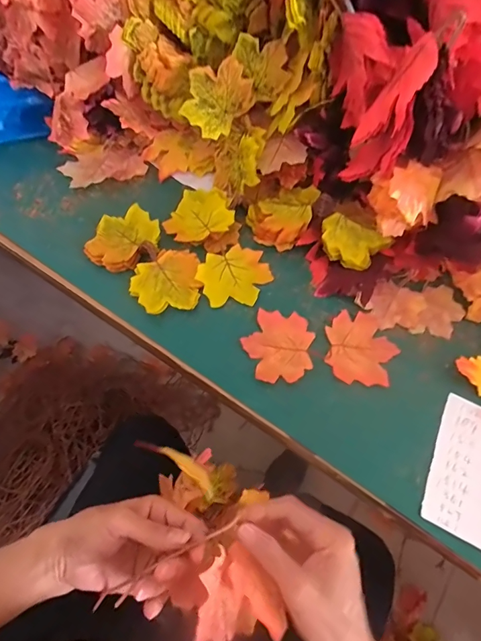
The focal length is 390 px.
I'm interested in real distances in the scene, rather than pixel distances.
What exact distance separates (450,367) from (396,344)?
0.201 feet

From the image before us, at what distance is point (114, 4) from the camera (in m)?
0.499

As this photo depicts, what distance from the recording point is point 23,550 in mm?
322

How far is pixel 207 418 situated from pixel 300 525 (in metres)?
0.788

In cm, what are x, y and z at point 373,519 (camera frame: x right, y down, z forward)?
(33.0, 49.7, 98.5)

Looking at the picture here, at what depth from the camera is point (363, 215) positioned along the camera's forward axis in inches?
20.07

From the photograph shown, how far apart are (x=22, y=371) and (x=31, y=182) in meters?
0.684

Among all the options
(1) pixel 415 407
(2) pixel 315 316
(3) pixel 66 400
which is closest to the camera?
(1) pixel 415 407

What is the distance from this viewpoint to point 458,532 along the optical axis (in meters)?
0.369

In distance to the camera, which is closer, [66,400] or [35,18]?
[35,18]

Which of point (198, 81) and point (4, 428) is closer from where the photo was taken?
point (198, 81)

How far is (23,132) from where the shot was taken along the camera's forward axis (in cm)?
58.9

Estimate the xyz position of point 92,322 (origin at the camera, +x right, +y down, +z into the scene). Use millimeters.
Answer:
(-433, 5, 1117)

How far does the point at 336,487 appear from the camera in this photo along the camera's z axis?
1.012m

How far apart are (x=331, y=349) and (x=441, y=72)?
292 millimetres

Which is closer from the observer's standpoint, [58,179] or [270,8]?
[270,8]

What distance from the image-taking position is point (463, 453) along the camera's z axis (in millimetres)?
410

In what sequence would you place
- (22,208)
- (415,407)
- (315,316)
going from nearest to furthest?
(415,407) < (315,316) < (22,208)

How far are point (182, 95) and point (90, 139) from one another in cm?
16.0

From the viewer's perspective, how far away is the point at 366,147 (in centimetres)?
47.8

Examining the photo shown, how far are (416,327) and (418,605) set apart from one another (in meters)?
0.734

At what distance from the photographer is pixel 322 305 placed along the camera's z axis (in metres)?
0.487

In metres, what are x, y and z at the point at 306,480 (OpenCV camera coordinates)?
(0.168, 0.412, 1.008)
